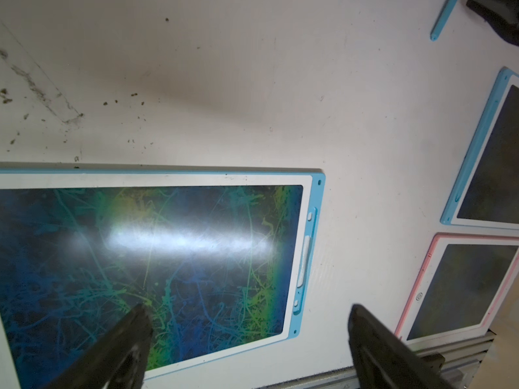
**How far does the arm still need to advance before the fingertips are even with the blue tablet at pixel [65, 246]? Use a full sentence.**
Counting only the direction the gripper points, the blue tablet at pixel [65, 246] is ahead of the jaw tips by 2.3 inches.

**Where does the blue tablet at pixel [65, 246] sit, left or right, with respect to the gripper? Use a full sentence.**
Relative to the gripper, the blue tablet at pixel [65, 246] is on the left.

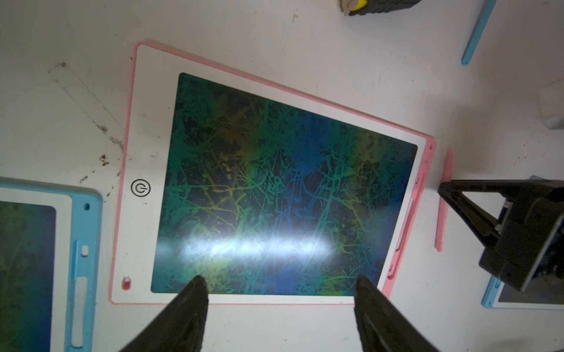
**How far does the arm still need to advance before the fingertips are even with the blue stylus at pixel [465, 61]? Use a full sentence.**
Counting only the direction the gripper points, the blue stylus at pixel [465, 61] is ahead of the jaw tips by 7.0 inches.

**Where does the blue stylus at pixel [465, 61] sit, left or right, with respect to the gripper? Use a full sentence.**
Relative to the gripper, the blue stylus at pixel [465, 61] is on the right.

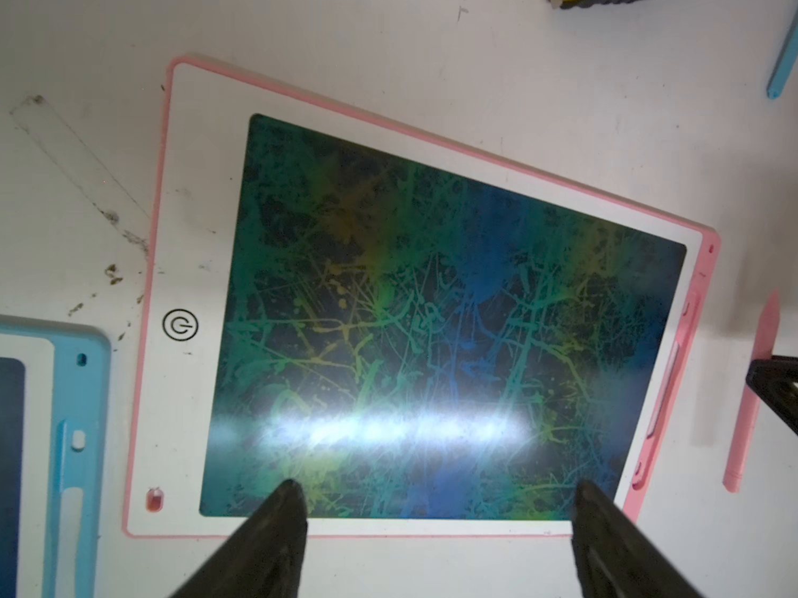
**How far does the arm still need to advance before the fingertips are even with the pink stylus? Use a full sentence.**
Counting only the direction the gripper points, the pink stylus is ahead of the jaw tips by 4.6 inches.

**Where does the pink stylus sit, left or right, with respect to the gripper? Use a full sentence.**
Relative to the gripper, the pink stylus is on the right.

